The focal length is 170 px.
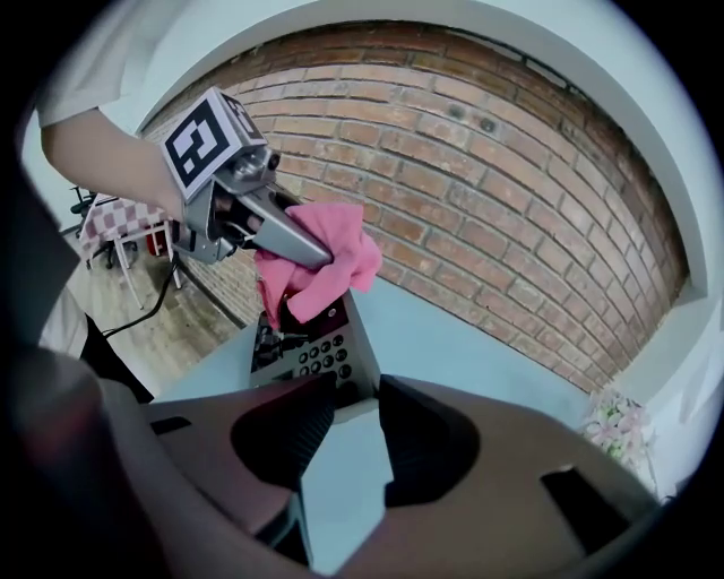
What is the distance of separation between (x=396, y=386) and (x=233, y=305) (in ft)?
3.729

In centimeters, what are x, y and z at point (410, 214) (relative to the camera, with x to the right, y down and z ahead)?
(11.1, -17.0, 36.7)

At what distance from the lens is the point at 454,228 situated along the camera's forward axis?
0.343 metres

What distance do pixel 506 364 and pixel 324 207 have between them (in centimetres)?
50.2

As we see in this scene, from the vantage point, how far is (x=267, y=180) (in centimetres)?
14.4

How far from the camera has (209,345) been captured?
0.865 metres

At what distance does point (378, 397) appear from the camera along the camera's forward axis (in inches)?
3.89

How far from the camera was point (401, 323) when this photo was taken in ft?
1.162

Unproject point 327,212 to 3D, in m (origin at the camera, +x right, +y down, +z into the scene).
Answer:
(-0.032, -0.071, 0.150)

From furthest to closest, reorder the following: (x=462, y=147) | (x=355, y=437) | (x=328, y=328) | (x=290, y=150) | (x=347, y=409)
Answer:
(x=290, y=150) > (x=462, y=147) > (x=355, y=437) > (x=328, y=328) > (x=347, y=409)

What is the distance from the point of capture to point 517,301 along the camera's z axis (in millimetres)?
340

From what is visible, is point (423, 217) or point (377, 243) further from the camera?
point (377, 243)

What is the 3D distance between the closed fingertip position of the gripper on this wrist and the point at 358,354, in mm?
11

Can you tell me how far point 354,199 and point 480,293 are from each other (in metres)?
0.390

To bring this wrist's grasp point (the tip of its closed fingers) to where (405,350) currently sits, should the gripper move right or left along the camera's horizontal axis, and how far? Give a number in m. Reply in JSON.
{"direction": "right", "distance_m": 0.088}

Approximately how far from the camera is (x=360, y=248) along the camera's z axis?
0.160 m

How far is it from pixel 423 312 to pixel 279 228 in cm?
36.5

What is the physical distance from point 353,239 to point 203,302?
5.006ft

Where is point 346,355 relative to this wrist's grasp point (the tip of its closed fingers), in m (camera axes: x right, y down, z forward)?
(-0.004, -0.005, 0.009)

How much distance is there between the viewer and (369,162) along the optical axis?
34.6 centimetres

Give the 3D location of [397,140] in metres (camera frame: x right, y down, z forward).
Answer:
(0.079, -0.326, 0.304)

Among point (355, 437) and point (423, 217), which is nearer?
point (355, 437)

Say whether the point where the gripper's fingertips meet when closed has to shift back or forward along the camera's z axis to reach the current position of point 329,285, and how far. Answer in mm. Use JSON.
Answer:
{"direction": "forward", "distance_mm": 48}

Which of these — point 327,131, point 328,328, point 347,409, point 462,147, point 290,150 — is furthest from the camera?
point 290,150

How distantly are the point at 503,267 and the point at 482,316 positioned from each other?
138 mm

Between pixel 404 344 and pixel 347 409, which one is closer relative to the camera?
pixel 347 409

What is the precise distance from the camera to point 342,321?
144mm
